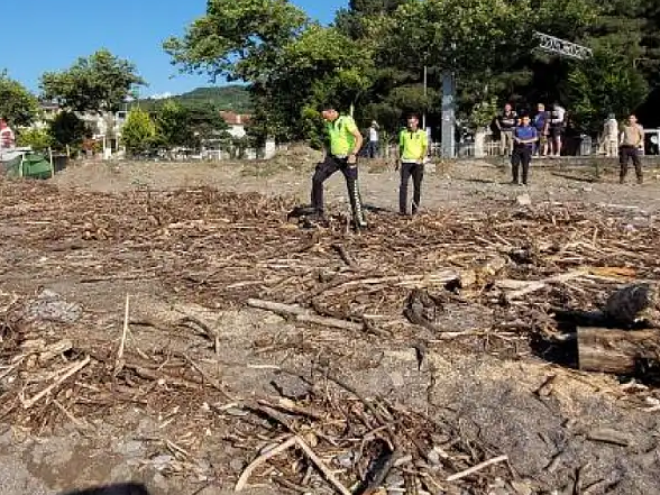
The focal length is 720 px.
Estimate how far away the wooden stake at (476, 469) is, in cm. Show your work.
Edges: (445, 481), (506, 455)
Physical size ≈ 33.4 cm
Size in pixels = √((506 - 445)² + (481 - 455)²) = 66 px
Distance = focal length × physical size / size in pixels = 720 × 33.4 / 66 = 364.4 cm
